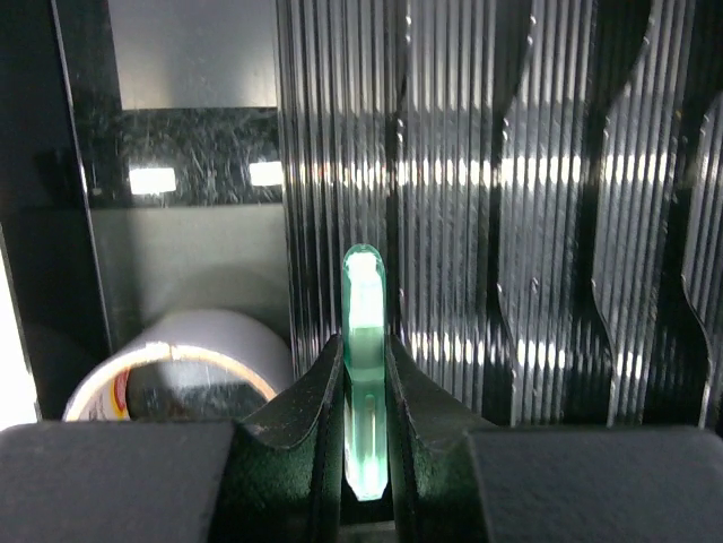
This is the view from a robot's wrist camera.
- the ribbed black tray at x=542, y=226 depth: 19 centimeters
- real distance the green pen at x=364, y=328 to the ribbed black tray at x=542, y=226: 10 centimeters
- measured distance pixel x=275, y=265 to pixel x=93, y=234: 7 centimeters
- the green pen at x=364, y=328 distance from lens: 13 centimeters
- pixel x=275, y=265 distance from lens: 19 centimeters
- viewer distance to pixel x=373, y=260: 15 centimeters
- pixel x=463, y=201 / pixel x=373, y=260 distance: 6 centimeters
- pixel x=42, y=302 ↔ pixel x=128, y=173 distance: 6 centimeters
